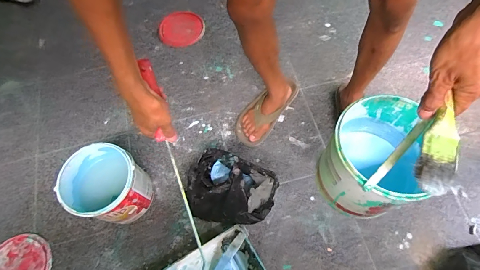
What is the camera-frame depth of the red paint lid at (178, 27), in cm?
112.4
